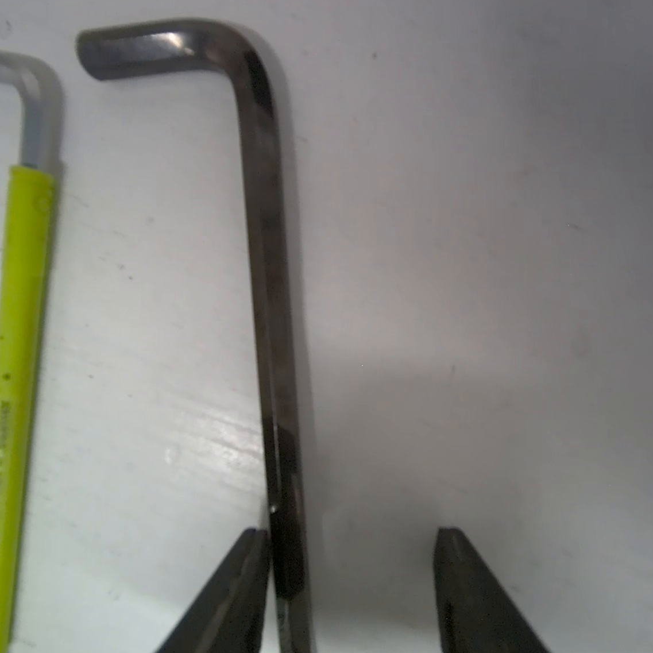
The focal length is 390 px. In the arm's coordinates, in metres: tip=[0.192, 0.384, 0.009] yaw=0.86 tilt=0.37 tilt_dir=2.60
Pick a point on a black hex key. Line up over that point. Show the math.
Black hex key: at (266, 225)
Going straight down, the gripper lands at: (343, 541)
Error right in the image ≈ -0.018 m
Error up in the image ≈ 0.073 m
Image right, in the arm's axes = (cos(yaw), sin(yaw)) = (cos(0.86), sin(0.86)) = (0.652, 0.758)
Image up, in the arm's axes = (-sin(yaw), cos(yaw)) = (-0.758, 0.652)
Move = error right × image right + error up × image up = -0.018 × (0.652, 0.758) + 0.073 × (-0.758, 0.652) = (-0.067, 0.034) m
New position = tip + move = (0.192, 0.384) + (-0.067, 0.034) = (0.125, 0.418) m
Length of the move = √((-0.067)² + 0.034²) = 0.075 m
Lined up to begin with (within 0.02 m)? 0.075 ≥ 0.02, so no
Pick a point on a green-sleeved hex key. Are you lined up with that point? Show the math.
Green-sleeved hex key: at (18, 377)
Going straight down, the gripper lands at: (343, 541)
Error right in the image ≈ -0.079 m
Error up in the image ≈ 0.040 m
Image right, in the arm's axes = (cos(yaw), sin(yaw)) = (cos(0.86), sin(0.86)) = (0.652, 0.758)
Image up, in the arm's axes = (-sin(yaw), cos(yaw)) = (-0.758, 0.652)
Move = error right × image right + error up × image up = -0.079 × (0.652, 0.758) + 0.040 × (-0.758, 0.652) = (-0.082, -0.034) m
New position = tip + move = (0.192, 0.384) + (-0.082, -0.034) = (0.110, 0.350) m
Length of the move = √((-0.082)² + (-0.034)²) = 0.089 m
Lined up (within 0.02 m)? 0.089 ≥ 0.02, so no
